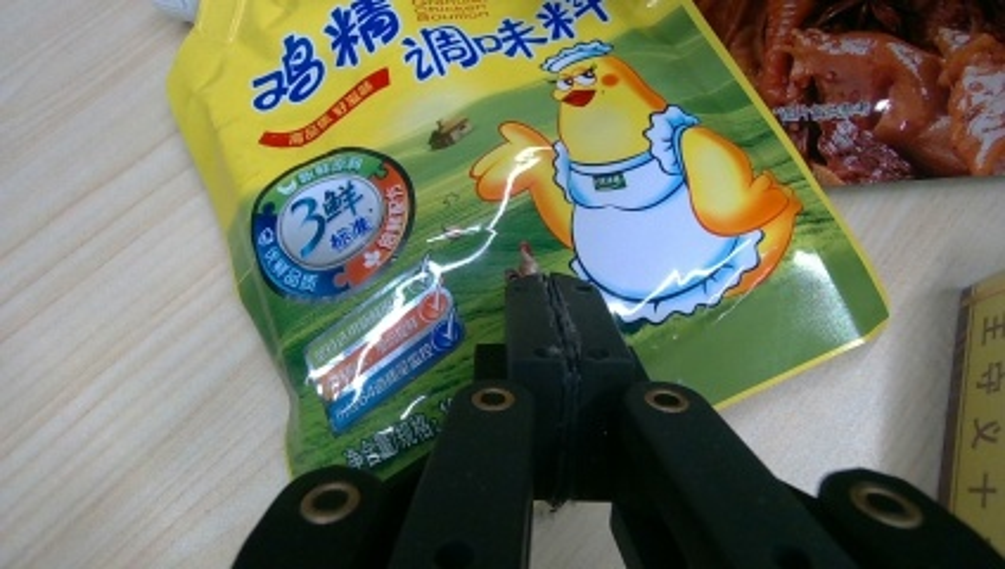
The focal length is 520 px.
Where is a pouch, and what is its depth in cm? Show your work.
Pixel: (475, 152)
Endpoints: (231, 253), (782, 134)
Apparent size = sqrt((782 - 231)**2 + (253 - 134)**2) = 564 px
Real size ~ 14.3 cm
Distance = focal length * real size / apparent size = 520 * 14.3 / 564 = 13.2 cm
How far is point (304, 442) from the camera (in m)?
0.109
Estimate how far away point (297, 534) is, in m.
0.051
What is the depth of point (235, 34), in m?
0.153
